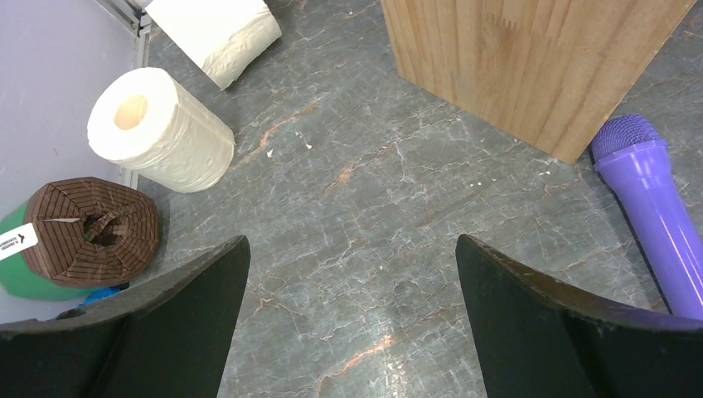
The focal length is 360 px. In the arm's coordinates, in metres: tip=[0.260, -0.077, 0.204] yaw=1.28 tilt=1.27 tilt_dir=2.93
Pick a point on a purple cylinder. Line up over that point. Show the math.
Purple cylinder: pixel (633, 169)
Spot straight below the gripper: (408, 296)
Gap right in the picture ~ 0.182 m
Gap up in the picture ~ 0.083 m
Picture right, in the arm's axes = (cos(yaw), sin(yaw)) = (cos(1.28), sin(1.28)) = (0.287, 0.958)
Picture up, in the arm's axes = (-sin(yaw), cos(yaw)) = (-0.958, 0.287)
Move = gap right * picture right + gap up * picture up = 0.182 * (0.287, 0.958) + 0.083 * (-0.958, 0.287) = (-0.027, 0.198) m
New position = tip + move = (0.260, -0.077) + (-0.027, 0.198) = (0.233, 0.121) m
Distance to move = sqrt((-0.027)**2 + 0.198**2) = 0.200 m
Lined up before the move (within 0.02 m)? 0.200 >= 0.02, so no
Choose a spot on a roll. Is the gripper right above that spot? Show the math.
Roll: pixel (157, 133)
Spot straight below the gripper: (408, 296)
Gap right in the picture ~ -0.209 m
Gap up in the picture ~ 0.141 m
Picture right, in the arm's axes = (cos(yaw), sin(yaw)) = (cos(1.28), sin(1.28)) = (0.287, 0.958)
Picture up, in the arm's axes = (-sin(yaw), cos(yaw)) = (-0.958, 0.287)
Move = gap right * picture right + gap up * picture up = -0.209 * (0.287, 0.958) + 0.141 * (-0.958, 0.287) = (-0.195, -0.160) m
New position = tip + move = (0.260, -0.077) + (-0.195, -0.160) = (0.065, -0.237) m
Distance to move = sqrt((-0.195)**2 + (-0.160)**2) = 0.252 m
Lined up (within 0.02 m)? 0.252 >= 0.02, so no
